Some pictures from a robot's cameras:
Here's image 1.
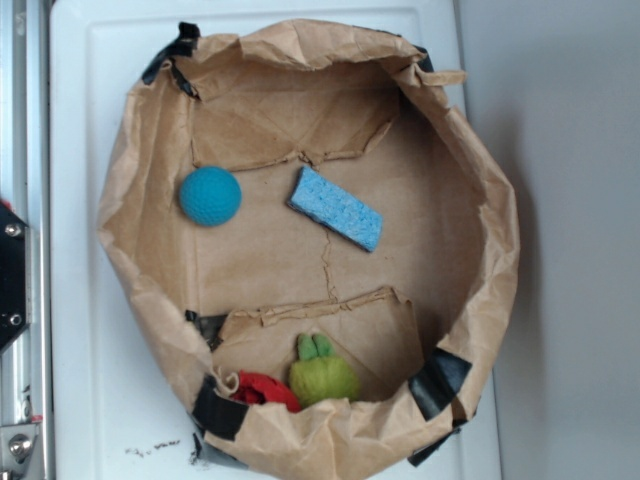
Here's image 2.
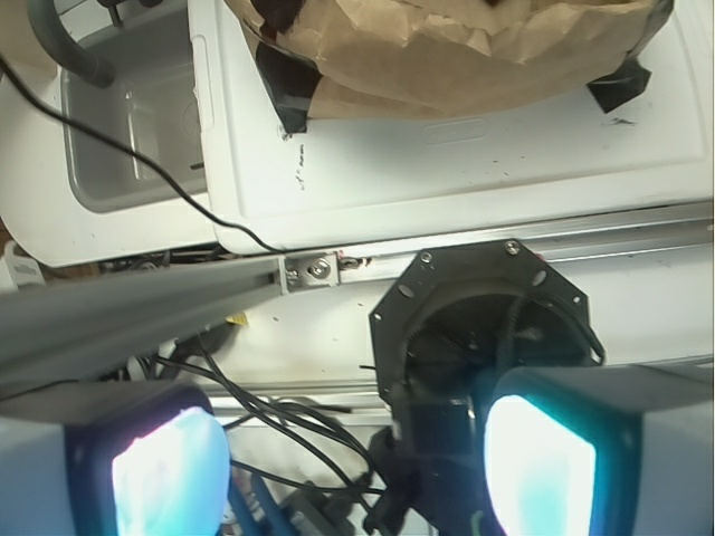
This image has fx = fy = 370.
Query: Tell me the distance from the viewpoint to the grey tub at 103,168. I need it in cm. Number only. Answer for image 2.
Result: 37.7
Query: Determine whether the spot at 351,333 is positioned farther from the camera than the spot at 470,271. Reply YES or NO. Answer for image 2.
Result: YES
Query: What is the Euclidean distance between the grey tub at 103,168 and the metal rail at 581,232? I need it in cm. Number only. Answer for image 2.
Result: 45.2
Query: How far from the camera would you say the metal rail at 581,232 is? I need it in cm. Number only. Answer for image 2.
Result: 26.5
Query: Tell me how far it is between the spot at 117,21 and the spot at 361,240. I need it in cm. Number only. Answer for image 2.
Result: 32.9
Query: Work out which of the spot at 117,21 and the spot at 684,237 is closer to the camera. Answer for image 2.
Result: spot at 684,237
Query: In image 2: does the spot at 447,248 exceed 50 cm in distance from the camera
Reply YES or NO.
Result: NO
